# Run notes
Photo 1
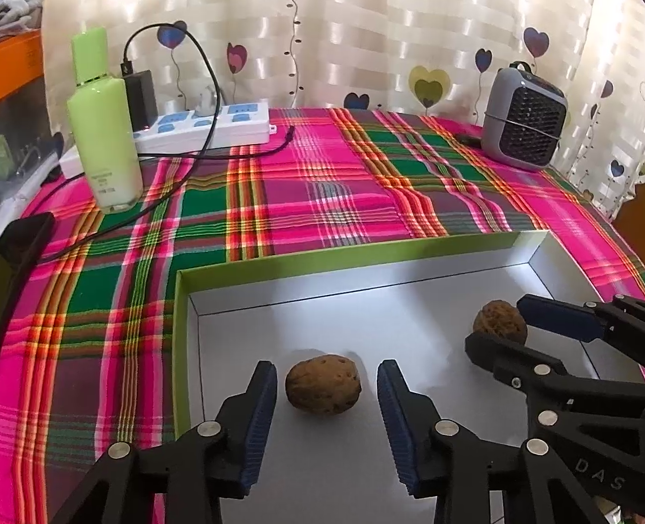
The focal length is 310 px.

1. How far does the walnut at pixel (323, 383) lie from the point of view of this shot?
About 4.3 inches.
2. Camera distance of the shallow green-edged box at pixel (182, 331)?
About 4.7 inches.
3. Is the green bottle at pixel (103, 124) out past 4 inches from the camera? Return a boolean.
True
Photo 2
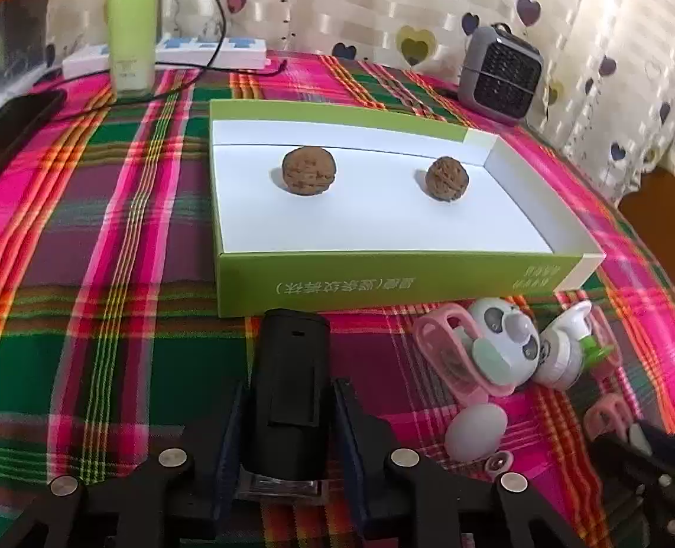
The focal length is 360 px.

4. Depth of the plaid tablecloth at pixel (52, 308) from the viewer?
About 4.8 inches.
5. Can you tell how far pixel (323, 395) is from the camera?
About 4.3 inches.
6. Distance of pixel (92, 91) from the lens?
About 11.0 inches.
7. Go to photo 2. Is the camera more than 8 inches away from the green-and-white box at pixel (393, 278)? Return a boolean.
False
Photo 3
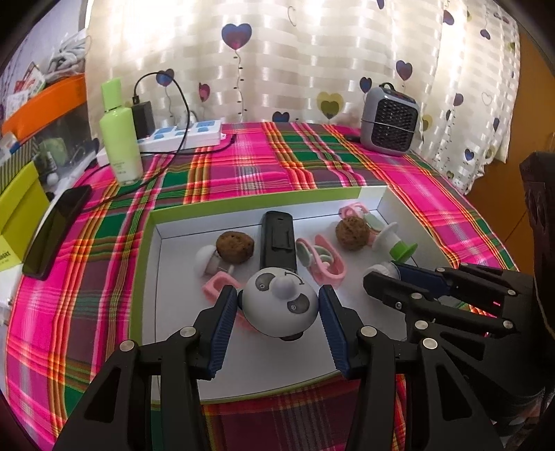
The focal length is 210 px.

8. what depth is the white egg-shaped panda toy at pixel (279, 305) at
About 4.3 inches.
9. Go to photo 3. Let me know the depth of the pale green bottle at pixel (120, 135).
About 7.7 inches.
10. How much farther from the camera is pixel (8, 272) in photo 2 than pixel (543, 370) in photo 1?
1.2 inches.
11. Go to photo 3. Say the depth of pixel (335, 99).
About 17.6 inches.
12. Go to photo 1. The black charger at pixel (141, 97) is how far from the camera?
About 10.0 inches.
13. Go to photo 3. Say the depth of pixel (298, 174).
About 10.6 inches.
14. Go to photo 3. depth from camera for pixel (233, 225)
About 7.6 inches.
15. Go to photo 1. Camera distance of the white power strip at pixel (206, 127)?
About 11.0 inches.
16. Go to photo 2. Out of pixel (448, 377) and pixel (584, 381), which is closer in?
Pixel (448, 377).
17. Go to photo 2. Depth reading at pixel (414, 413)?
About 5.3 inches.
